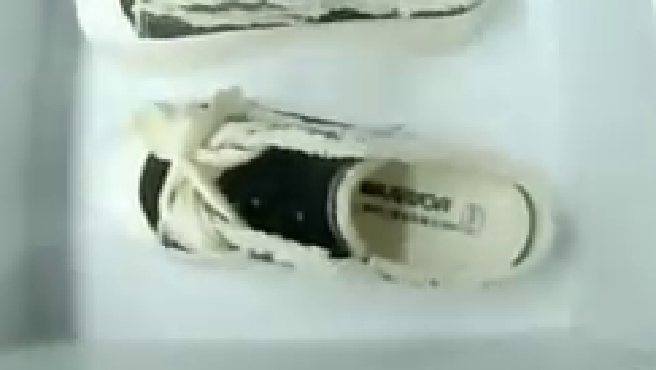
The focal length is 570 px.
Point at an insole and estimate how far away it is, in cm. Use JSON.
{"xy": [444, 220], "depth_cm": 31.1}
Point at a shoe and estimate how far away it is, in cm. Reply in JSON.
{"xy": [233, 179], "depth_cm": 27.3}
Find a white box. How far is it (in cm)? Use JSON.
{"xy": [17, 287], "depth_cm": 32.2}
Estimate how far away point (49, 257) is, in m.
0.339
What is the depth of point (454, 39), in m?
0.328
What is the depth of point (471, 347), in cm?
30.7
